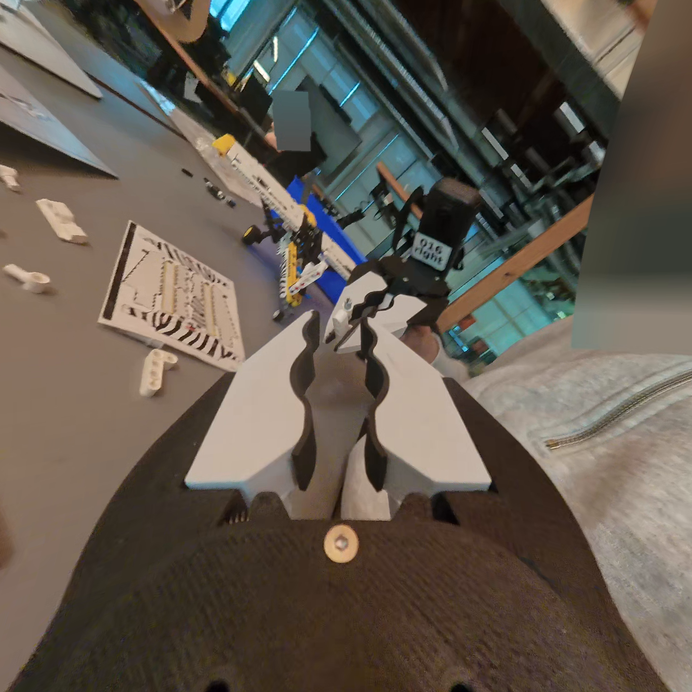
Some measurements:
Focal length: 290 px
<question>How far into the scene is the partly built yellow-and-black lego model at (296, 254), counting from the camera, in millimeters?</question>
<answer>about 384 mm</answer>
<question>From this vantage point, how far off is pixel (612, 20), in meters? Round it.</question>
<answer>about 1.83 m</answer>
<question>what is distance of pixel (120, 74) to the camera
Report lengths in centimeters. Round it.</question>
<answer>about 51 cm</answer>
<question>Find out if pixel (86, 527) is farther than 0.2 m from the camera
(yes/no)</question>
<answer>no</answer>
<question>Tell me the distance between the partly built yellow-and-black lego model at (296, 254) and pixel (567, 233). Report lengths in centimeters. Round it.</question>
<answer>about 307 cm</answer>
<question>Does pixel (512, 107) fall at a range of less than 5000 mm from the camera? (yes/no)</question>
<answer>yes</answer>
